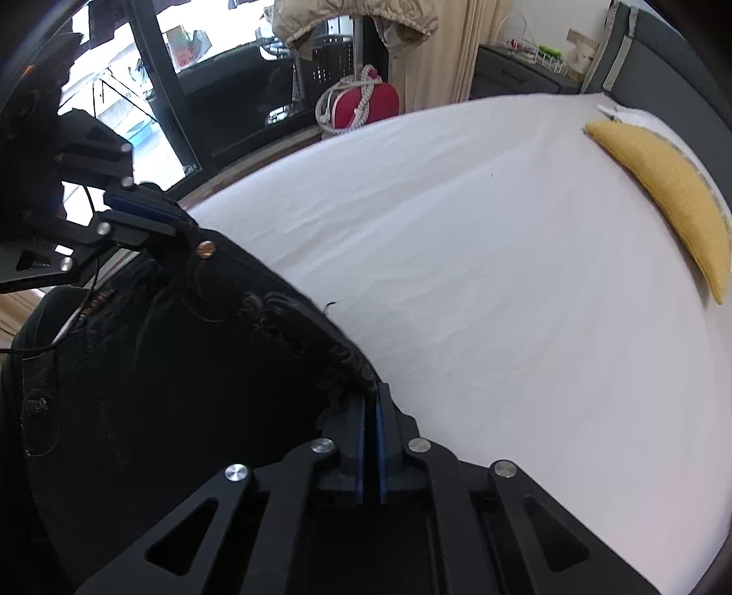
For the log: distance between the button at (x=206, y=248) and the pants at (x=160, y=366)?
95 millimetres
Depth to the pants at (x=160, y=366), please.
145 millimetres
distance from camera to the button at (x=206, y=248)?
107 millimetres
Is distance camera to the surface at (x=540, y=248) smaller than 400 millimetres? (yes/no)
yes
